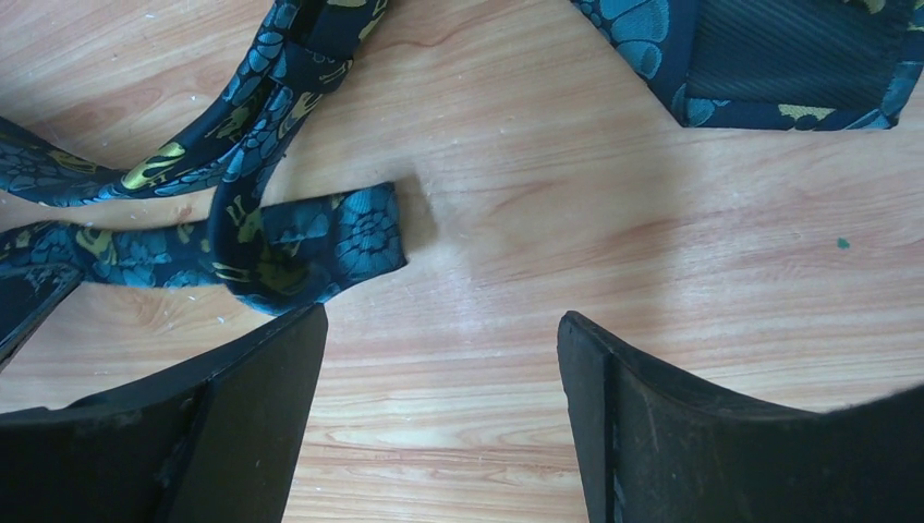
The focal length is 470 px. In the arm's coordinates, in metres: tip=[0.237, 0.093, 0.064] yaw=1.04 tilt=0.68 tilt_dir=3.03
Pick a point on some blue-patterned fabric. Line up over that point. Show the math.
Blue-patterned fabric: pixel (649, 27)
Spot straight below the gripper: (482, 271)
Error right in the image ≈ 0.058 m
Error up in the image ≈ 0.087 m
Image right, in the arm's axes = (cos(yaw), sin(yaw)) = (cos(1.04), sin(1.04)) = (0.506, 0.862)
Image up, in the arm's axes = (-sin(yaw), cos(yaw)) = (-0.862, 0.506)
Move = error right · image right + error up · image up = 0.058 · (0.506, 0.862) + 0.087 · (-0.862, 0.506) = (-0.046, 0.094) m
Goal = tip + move = (0.237, 0.093) + (-0.046, 0.094) = (0.191, 0.187) m
Length of the move = √((-0.046)² + 0.094²) = 0.105 m
Lined up already (within 0.02 m)? 0.105 ≥ 0.02, so no
